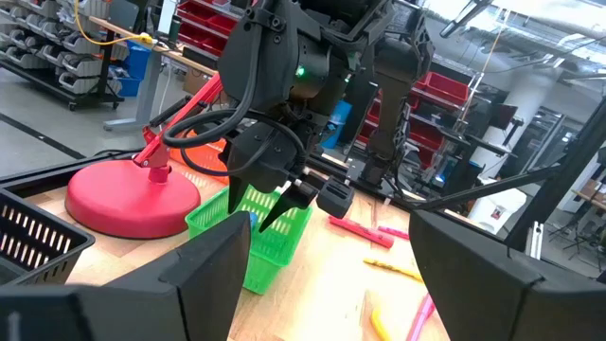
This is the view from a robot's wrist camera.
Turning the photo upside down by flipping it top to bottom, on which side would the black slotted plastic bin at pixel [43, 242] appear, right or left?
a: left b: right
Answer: a
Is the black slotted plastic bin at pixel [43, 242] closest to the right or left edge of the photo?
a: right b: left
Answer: b
